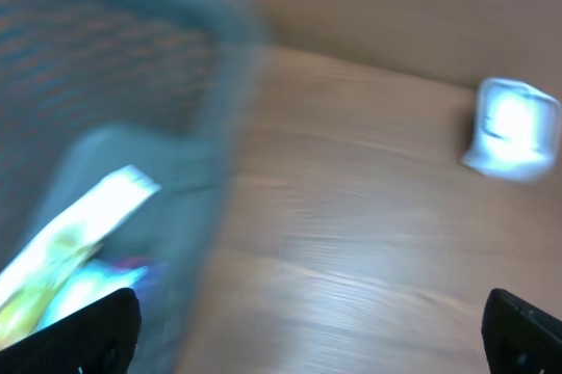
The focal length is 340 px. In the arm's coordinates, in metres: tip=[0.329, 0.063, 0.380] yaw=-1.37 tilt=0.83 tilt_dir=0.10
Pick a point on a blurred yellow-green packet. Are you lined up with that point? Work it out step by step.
Blurred yellow-green packet: at (60, 249)
Going straight down, the gripper lands at: (272, 314)
Error right in the picture ≈ -0.254 m
Error up in the picture ≈ 0.068 m
Picture right, in the arm's axes = (cos(yaw), sin(yaw)) = (cos(-1.37), sin(-1.37)) = (0.199, -0.980)
Picture up, in the arm's axes = (-sin(yaw), cos(yaw)) = (0.980, 0.199)
Move = error right × picture right + error up × picture up = -0.254 × (0.199, -0.980) + 0.068 × (0.980, 0.199) = (0.016, 0.262) m
Target = tip + move = (0.329, 0.063) + (0.016, 0.262) = (0.345, 0.325) m
Distance to move = √(0.016² + 0.262²) = 0.262 m
Lined up (within 0.02 m)? 0.262 ≥ 0.02, so no
